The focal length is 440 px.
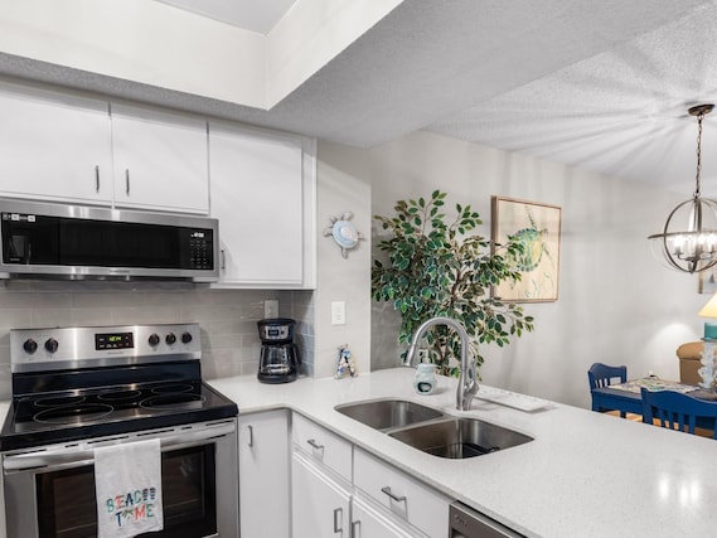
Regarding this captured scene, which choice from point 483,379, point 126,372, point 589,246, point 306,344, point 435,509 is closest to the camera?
point 435,509

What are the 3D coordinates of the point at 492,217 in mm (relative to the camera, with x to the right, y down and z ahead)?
(1039, -401, 3420)

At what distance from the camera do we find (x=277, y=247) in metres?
2.23

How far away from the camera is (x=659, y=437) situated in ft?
4.80

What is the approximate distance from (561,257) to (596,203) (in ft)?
2.43

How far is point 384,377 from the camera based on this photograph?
2.44 meters

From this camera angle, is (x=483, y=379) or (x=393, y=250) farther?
(x=483, y=379)

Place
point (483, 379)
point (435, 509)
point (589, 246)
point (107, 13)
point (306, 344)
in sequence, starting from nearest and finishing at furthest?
point (435, 509)
point (107, 13)
point (306, 344)
point (483, 379)
point (589, 246)

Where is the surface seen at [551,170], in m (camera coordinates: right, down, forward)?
(1.66, -0.85, 3.79)

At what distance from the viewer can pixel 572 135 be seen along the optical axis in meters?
3.12

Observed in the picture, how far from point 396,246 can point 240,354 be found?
108cm

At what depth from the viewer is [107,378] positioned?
2.00 meters

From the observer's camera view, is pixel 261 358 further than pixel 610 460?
Yes

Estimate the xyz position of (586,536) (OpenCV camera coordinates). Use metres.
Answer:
(0.46, 0.54, 0.89)

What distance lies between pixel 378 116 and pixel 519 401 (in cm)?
139

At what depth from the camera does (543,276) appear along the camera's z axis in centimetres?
368

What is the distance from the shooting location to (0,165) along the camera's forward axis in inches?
64.3

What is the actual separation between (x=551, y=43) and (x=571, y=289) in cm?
300

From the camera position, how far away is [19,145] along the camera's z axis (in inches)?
65.5

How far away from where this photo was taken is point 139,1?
1682 millimetres

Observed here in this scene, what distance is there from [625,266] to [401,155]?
2946 mm

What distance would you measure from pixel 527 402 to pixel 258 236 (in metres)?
1.43

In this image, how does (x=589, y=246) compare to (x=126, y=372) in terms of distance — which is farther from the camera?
(x=589, y=246)
